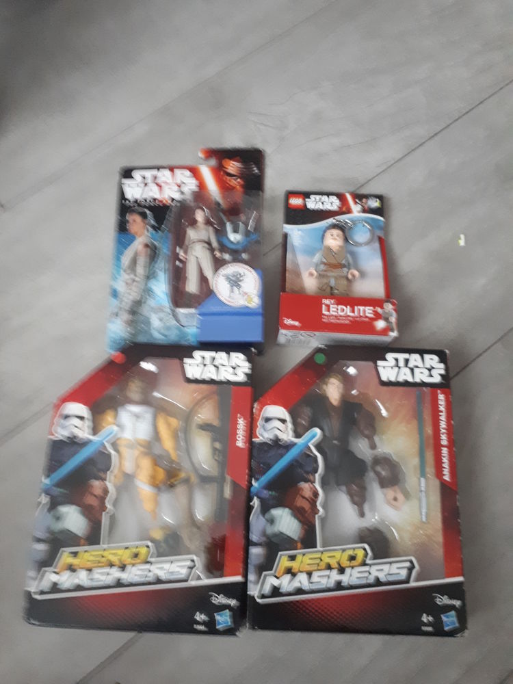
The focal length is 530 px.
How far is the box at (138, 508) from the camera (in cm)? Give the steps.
Edges: (138, 346), (138, 631)
Actual span ~ 22.7 cm
Span in pixels = 631 - 346 = 285 px
Depth = focal length * actual span / span in pixels = 530 * 22.7 / 285 = 42.2 cm
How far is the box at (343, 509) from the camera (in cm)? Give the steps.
Edges: (356, 348), (356, 633)
Actual span ~ 22.7 cm
Span in pixels = 633 - 348 = 285 px
Depth = focal length * actual span / span in pixels = 530 * 22.7 / 285 = 42.2 cm
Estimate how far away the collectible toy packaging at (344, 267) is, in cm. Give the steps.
Edges: (337, 191), (337, 343)
Actual span ~ 13.7 cm
Span in pixels = 343 - 191 = 152 px
Depth = focal length * actual span / span in pixels = 530 * 13.7 / 152 = 47.8 cm
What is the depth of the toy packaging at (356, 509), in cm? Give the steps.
Edges: (356, 348), (356, 633)
Actual span ~ 22.7 cm
Span in pixels = 633 - 348 = 285 px
Depth = focal length * actual span / span in pixels = 530 * 22.7 / 285 = 42.2 cm
